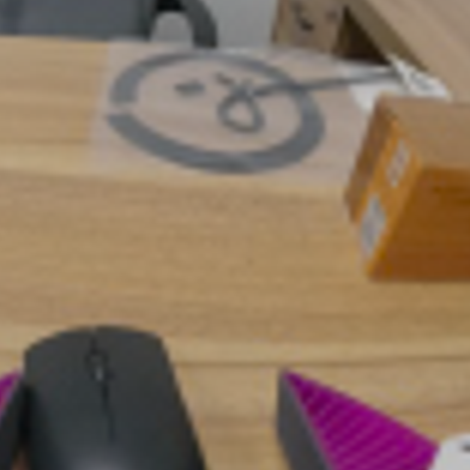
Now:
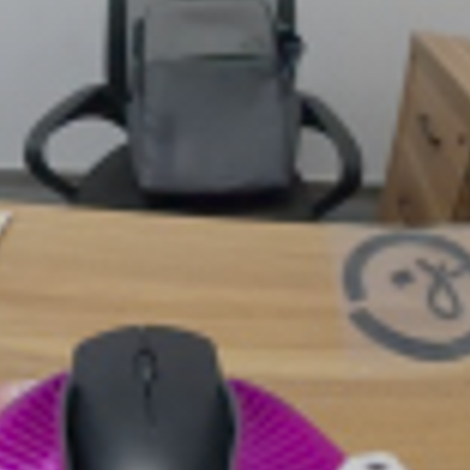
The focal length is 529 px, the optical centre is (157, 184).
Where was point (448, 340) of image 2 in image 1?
[239, 152]
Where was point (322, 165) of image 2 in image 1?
hidden
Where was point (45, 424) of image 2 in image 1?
on the gripper
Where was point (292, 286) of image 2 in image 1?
[48, 89]
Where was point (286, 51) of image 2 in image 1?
out of view
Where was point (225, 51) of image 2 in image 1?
out of view
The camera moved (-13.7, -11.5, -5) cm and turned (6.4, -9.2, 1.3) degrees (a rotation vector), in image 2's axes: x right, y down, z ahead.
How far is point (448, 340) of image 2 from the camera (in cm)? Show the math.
In image 1: (239, 152)
Lens distortion: too large to triangulate
Estimated depth ~ 37.6 cm
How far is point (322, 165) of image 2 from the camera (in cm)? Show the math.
In image 1: hidden, so can't triangulate
Estimated depth ~ 175.1 cm
